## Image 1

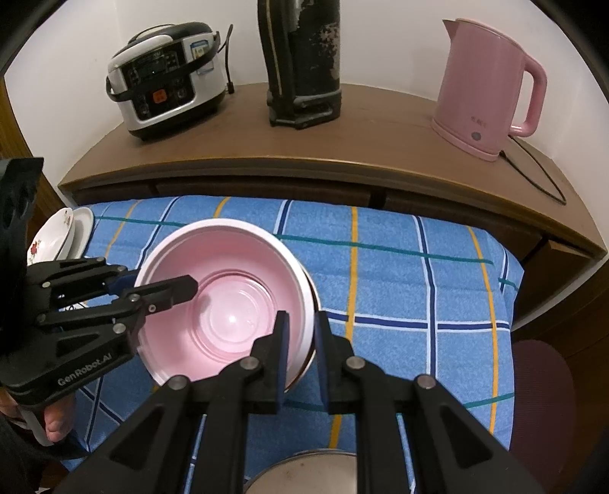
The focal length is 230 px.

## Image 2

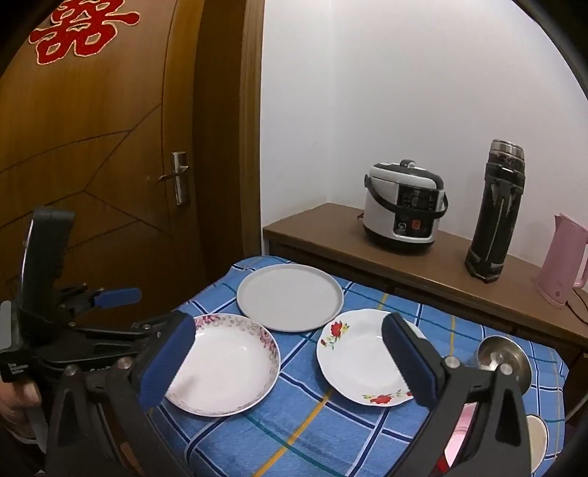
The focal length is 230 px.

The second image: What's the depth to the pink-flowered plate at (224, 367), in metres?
It's roughly 0.274 meters from the lens.
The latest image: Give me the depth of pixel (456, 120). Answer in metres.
About 0.499 meters.
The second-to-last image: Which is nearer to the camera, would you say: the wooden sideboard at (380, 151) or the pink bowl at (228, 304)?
The pink bowl, by the look of it.
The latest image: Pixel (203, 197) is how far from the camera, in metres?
Close to 0.623 meters.
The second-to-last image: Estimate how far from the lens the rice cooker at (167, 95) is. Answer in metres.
That's 0.257 meters.
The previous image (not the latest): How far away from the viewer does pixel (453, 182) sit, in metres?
It's about 0.227 meters away.
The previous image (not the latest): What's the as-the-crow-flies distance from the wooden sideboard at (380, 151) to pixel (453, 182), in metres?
approx 0.100 meters
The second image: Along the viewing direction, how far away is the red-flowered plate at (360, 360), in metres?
The depth is 0.289 meters.
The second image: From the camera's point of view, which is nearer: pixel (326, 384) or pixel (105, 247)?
Pixel (326, 384) is nearer the lens.
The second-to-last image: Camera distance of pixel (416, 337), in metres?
0.180 meters, roughly.
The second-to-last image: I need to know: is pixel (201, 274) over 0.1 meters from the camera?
Yes.
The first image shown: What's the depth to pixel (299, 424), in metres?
It's 0.147 meters away.
